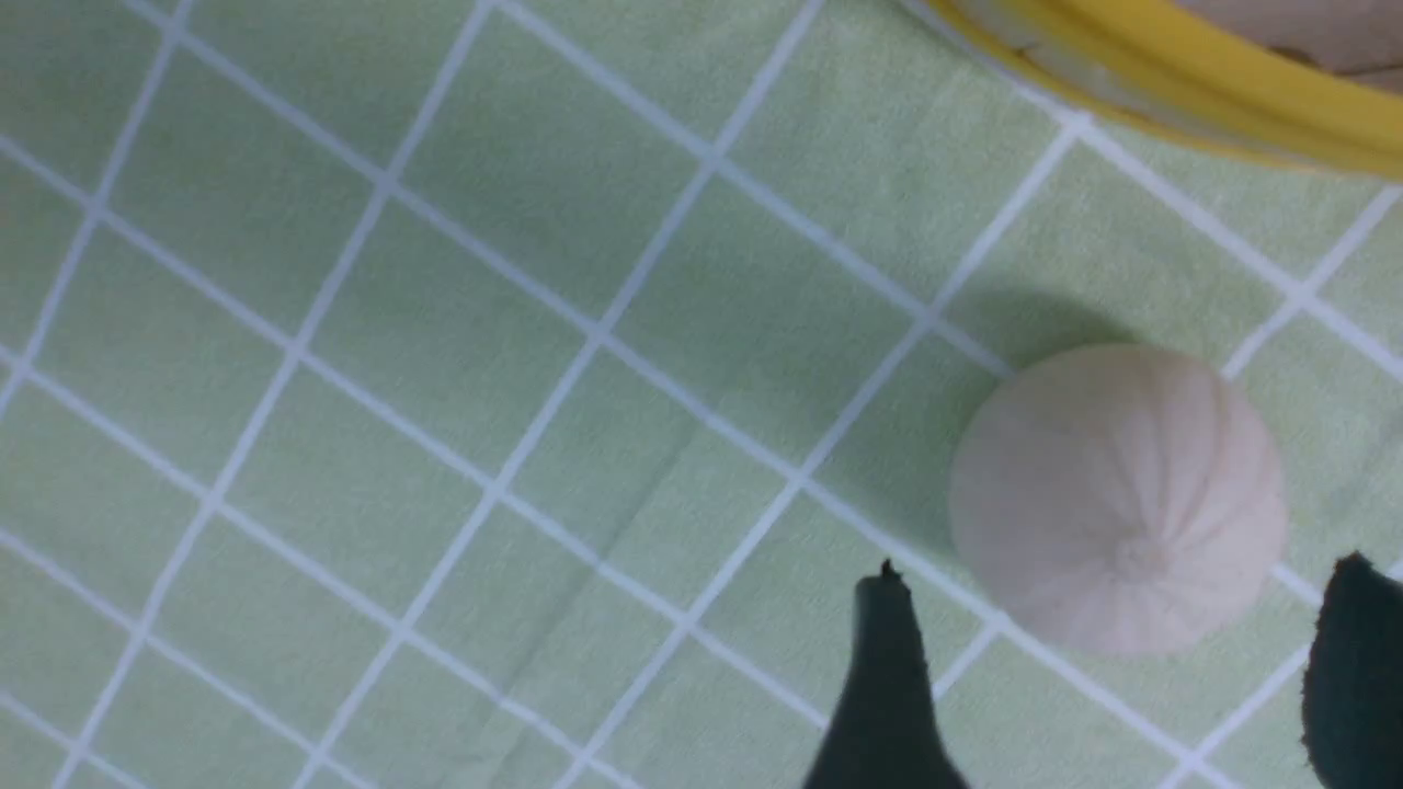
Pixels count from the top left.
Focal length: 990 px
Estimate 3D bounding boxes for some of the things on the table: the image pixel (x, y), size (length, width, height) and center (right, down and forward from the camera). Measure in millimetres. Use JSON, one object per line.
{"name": "pale pink round object", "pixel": [1115, 500], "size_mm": [47, 46, 37], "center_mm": [66, 14, 161]}

